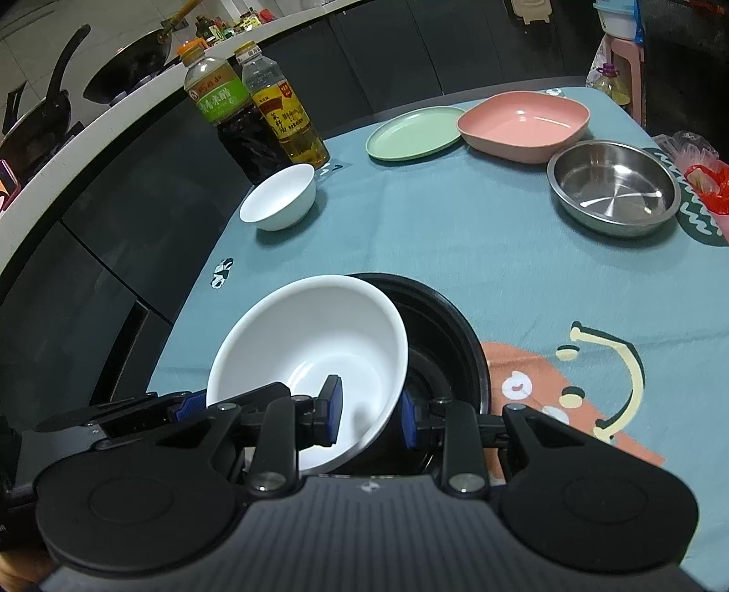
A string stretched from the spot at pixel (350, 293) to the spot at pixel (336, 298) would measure 1.1 centimeters.
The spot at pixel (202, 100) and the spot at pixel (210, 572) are 50.2 centimeters apart.
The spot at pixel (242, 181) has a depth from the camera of 68.7 centimeters.
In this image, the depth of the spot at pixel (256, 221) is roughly 34.8 centimeters.
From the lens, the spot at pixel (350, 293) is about 16.9 centimeters away.
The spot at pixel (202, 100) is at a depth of 36.6 centimeters.
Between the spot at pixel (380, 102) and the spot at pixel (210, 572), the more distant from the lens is the spot at pixel (380, 102).
